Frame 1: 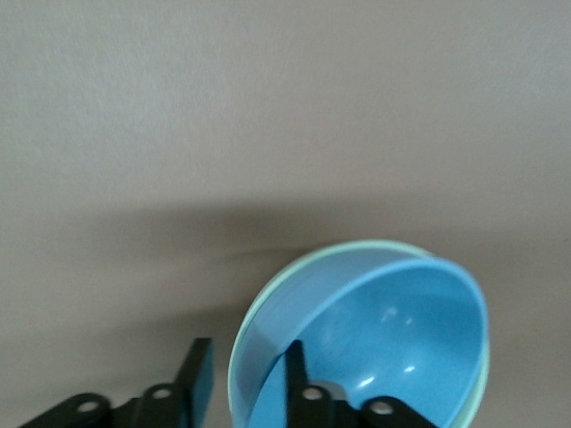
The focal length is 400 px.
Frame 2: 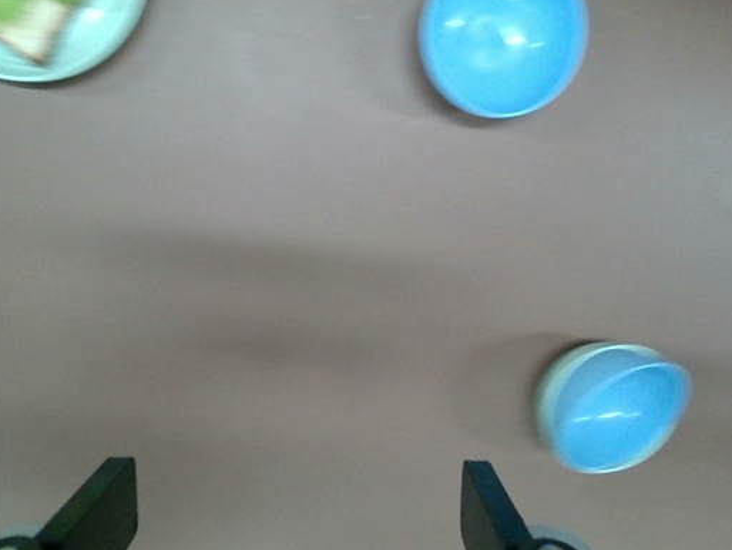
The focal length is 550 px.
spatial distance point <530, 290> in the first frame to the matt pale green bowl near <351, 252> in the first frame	0.142 m
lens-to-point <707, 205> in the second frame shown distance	0.571 m
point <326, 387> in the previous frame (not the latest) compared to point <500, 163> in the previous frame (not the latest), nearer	Point <326, 387> in the previous frame (not the latest)
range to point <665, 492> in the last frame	0.650 m
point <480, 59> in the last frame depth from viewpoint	0.494 m
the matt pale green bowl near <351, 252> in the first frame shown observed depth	0.235 m
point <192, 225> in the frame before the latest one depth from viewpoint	0.224 m
